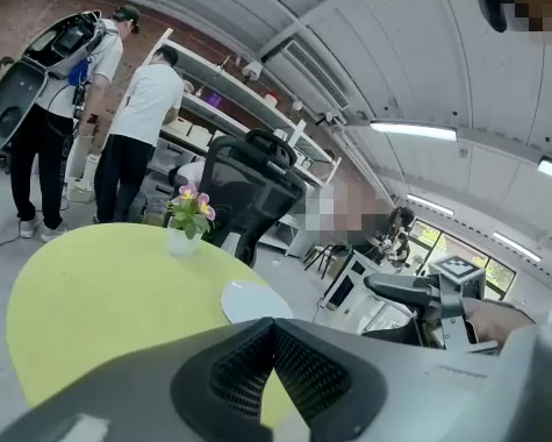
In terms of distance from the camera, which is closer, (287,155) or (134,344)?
(134,344)

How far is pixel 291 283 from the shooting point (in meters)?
2.140

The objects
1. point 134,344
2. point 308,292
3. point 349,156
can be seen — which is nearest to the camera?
point 134,344

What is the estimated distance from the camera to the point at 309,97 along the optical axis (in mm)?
2552

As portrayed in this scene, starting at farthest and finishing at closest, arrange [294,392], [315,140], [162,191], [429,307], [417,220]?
[417,220]
[315,140]
[162,191]
[429,307]
[294,392]

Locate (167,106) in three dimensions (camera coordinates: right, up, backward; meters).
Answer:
(-0.767, 0.842, -1.040)

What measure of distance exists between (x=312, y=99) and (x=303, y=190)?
2.551 meters

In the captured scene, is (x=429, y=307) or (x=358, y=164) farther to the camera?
(x=358, y=164)

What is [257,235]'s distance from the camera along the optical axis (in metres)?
0.969

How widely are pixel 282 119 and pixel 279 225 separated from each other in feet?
6.195

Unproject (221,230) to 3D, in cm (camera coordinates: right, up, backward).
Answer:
(-25.1, -4.4, -78.6)

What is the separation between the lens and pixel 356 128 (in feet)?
10.358

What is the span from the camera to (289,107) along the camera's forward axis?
263.0 centimetres

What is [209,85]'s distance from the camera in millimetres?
1921

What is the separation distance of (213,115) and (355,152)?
2.853 metres

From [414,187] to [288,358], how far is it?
5.017m

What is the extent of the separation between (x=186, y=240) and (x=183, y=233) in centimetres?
1.9

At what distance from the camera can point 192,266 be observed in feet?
1.159

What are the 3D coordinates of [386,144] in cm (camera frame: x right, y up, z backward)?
(217.5, 154.0, -306.5)

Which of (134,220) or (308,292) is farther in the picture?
(308,292)

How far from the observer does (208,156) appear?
25.45 inches

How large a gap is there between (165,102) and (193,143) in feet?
2.529

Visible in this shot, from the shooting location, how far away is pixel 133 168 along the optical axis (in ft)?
3.618
